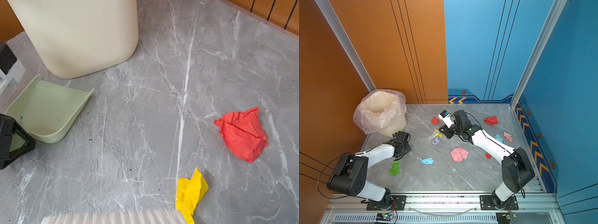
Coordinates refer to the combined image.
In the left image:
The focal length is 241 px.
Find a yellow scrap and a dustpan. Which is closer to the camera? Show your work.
Yellow scrap: pixel (189, 193), depth ~ 29.1 cm
Dustpan: pixel (46, 112), depth ~ 42.1 cm
Depths: 29.1 < 42.1
Answer: yellow scrap
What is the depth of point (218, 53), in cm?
41.2
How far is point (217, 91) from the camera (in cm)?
37.4
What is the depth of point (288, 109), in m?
0.337
